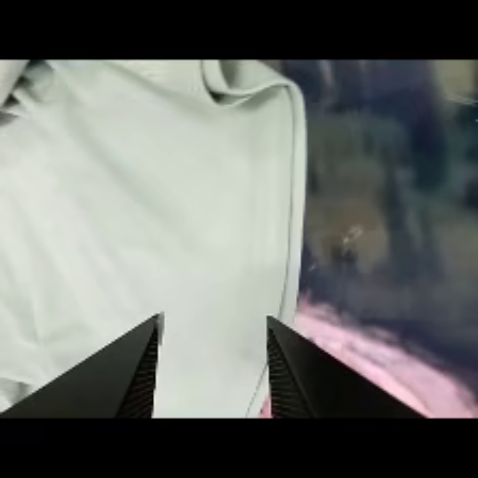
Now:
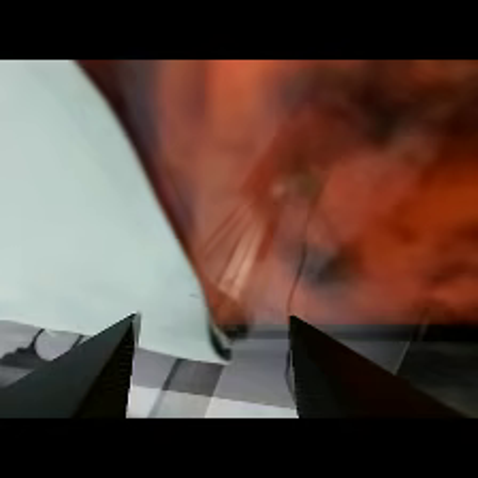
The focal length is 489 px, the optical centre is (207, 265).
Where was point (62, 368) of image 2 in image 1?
on the gripper
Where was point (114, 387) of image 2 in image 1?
on the gripper
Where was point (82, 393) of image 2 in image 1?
on the gripper
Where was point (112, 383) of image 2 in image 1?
on the gripper
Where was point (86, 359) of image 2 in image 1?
on the gripper
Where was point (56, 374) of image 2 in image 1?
on the gripper
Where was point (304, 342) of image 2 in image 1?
on the gripper
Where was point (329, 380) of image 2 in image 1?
on the gripper
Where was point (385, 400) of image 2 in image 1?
on the gripper
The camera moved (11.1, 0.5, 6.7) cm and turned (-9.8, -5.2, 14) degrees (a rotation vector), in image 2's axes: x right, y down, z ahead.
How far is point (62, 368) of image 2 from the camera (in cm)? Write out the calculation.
In image 1: it moves with the camera, so can't triangulate
Estimated depth ~ 14.4 cm
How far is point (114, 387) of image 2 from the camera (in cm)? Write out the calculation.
In image 1: it moves with the camera, so can't triangulate
Estimated depth ~ 16.7 cm
